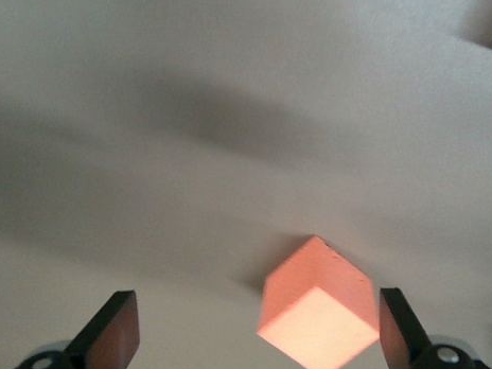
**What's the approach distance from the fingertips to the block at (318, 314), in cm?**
9.8 centimetres in the pointing direction.

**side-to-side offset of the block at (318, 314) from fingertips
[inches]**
Something like 1.3 inches right.

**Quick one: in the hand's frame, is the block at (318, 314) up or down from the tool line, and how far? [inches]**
You'd move 2.5 inches down.

